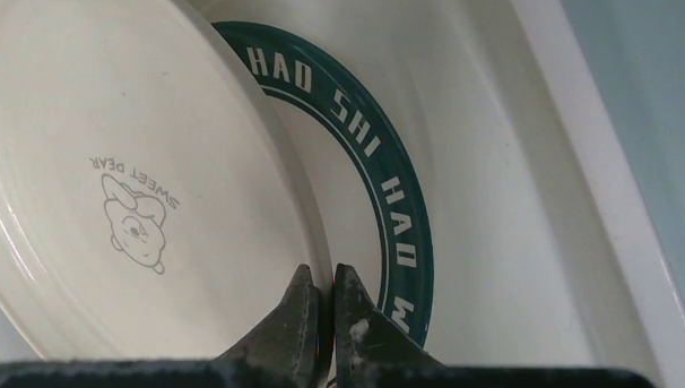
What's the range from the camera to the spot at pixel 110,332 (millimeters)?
approx. 211 mm
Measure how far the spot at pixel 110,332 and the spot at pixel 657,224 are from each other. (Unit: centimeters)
approx. 21.9 cm
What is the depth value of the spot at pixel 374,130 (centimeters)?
approx. 18.2 cm
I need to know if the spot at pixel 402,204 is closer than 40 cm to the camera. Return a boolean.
true
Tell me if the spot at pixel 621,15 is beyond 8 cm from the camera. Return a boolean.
true
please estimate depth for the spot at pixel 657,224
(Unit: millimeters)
approx. 158 mm
